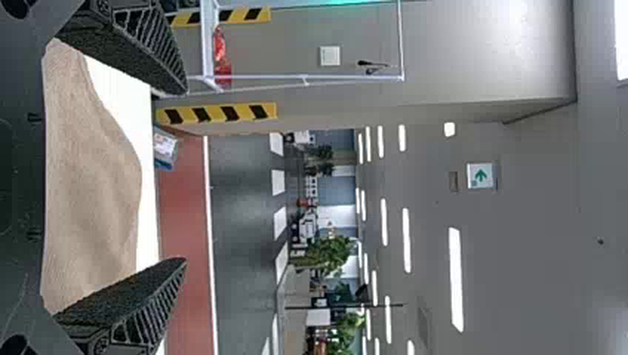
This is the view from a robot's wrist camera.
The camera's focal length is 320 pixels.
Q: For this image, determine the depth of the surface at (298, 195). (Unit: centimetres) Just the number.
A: 1002
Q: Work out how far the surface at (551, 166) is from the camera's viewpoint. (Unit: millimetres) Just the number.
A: 2249
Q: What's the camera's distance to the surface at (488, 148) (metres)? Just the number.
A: 3.11
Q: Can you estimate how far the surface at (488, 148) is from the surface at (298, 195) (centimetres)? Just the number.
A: 730
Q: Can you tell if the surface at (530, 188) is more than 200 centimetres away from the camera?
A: Yes.
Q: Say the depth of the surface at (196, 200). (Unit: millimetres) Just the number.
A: 2769
